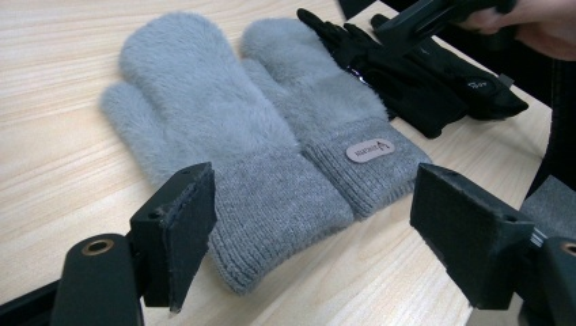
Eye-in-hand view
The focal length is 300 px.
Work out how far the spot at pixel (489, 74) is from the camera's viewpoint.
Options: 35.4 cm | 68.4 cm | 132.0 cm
35.4 cm
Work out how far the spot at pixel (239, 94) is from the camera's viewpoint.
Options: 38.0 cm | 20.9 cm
20.9 cm
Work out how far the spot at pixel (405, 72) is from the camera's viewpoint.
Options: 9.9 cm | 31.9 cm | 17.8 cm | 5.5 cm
31.9 cm
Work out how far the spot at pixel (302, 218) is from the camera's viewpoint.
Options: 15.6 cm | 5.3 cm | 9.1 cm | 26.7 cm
15.6 cm
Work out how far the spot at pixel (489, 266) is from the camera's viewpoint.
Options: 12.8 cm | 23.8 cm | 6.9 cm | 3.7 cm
6.9 cm
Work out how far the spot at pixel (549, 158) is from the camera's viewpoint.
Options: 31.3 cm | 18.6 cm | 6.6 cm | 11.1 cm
31.3 cm
